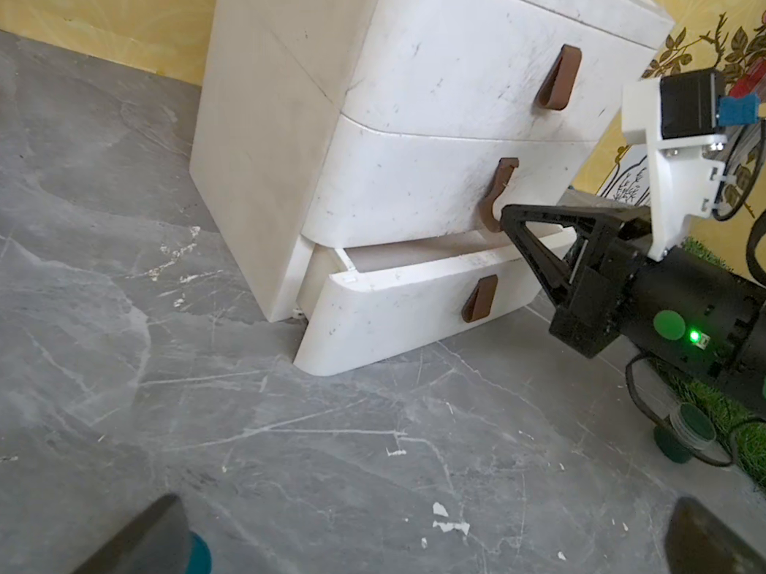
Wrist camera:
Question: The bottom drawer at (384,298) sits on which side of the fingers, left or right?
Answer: left

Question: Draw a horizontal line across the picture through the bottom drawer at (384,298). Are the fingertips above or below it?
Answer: below

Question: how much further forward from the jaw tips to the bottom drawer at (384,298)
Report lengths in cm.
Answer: 18.9

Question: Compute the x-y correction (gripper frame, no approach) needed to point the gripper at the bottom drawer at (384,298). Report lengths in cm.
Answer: 2.2 left; 7.2 down

